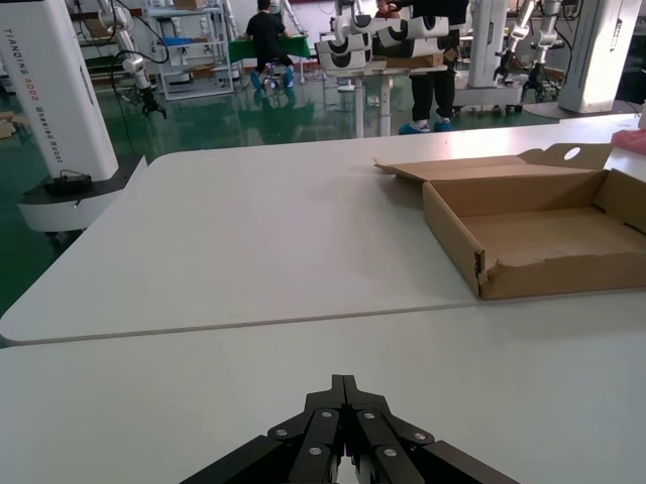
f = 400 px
Q: Which is the far one, the point at column 597, row 388 or the point at column 633, row 86?
A: the point at column 633, row 86
Q: Give me the range from the camera to the point at column 16, row 167. (Unit: metres)
A: 3.29 m
Q: please estimate depth for the point at column 206, row 44
(Unit: metres)
A: 4.78 m
Q: Depth ordering question: the point at column 411, row 188 in front of the point at column 552, row 432 relative to the camera? (yes/no)
A: no
